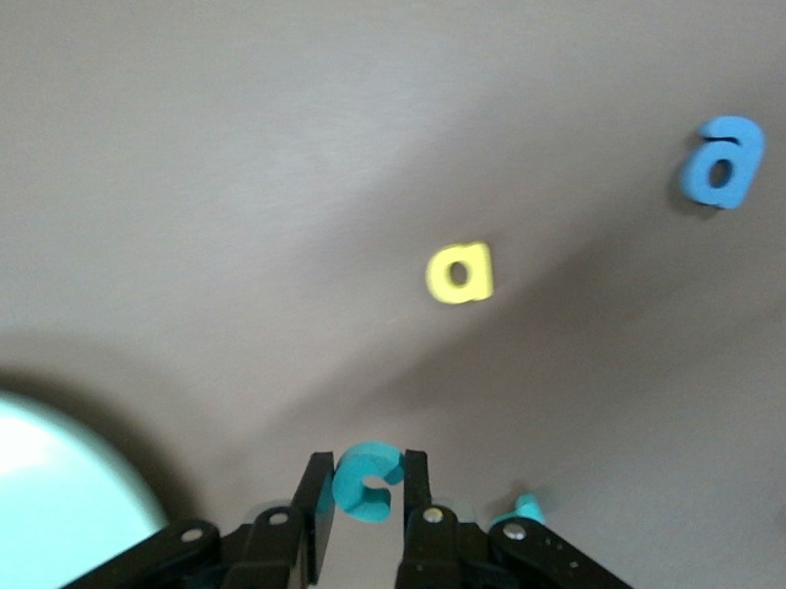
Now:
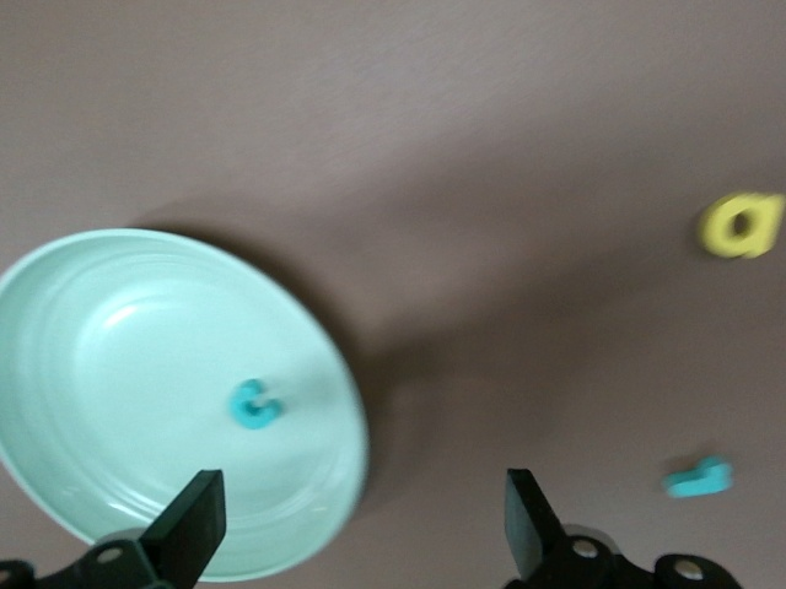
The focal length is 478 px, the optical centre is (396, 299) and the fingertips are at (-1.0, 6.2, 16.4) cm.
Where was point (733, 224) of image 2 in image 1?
[450, 275]
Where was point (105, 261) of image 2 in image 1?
out of view
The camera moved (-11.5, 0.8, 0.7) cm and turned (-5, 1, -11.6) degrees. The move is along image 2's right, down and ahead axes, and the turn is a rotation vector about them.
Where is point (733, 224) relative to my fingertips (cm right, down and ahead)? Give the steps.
Same point in image 1: (450, 275)
Lens distortion: small
Corrected for the turn = (450, 275) rotated by (5, -1, 11.6) degrees = (450, 244)
Shift in x = 450 − 733 = -283 px
Pixels from centre = 450 − 396 = 54 px
Depth = (focal length × move right − pixels from centre × move ahead) / shift = (478 × (-11.5) − 54 × 0.7) / (-283) = (-5497 − 37.8) / (-283) = -5534.8 / (-283) = 19.6 cm
Right of the camera ≈ 14.0 cm
Down from the camera ≈ -3.1 cm
From the fingertips = (right, down, depth) − fingertips = (14.0, -3.1, 19.6) − (-1.0, 6.2, 16.4) = (15.0, -9.3, 3.2) cm
Would the fingertips close on that exact spot? no
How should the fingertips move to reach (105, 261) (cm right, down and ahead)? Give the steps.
Same point in image 1: out of view, so can't triangulate
Estimated depth ≈ 21.9 cm
Right of the camera ≈ -13.5 cm
Down from the camera ≈ -1.8 cm
From the fingertips = (right, down, depth) − fingertips = (-13.5, -1.8, 21.9) − (-1.0, 6.2, 16.4) = (-12.5, -8.0, 5.5) cm
Would the fingertips close on that exact spot? no
